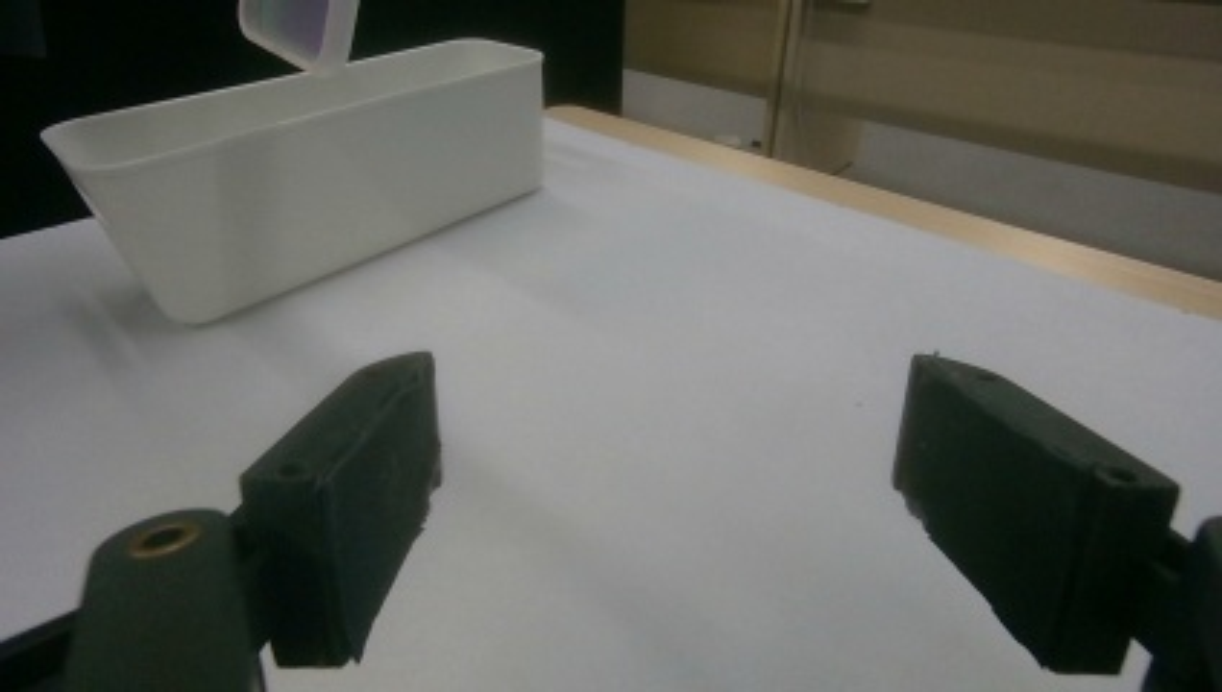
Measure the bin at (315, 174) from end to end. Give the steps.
Real span ≈ 25.6 cm
Edge pixels: (104, 228), (541, 137)
Span in pixels = √((541 - 104)² + (228 - 137)²) = 446 px
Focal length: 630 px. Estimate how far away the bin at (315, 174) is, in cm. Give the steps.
Depth = focal length · real span / span in pixels = 630 · 25.6 / 446 = 36.2 cm
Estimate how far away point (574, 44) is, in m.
1.271
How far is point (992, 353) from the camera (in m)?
0.307
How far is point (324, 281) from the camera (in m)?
0.372
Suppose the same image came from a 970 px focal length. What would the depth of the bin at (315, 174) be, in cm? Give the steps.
Depth = focal length · real span / span in pixels = 970 · 25.6 / 446 = 55.7 cm
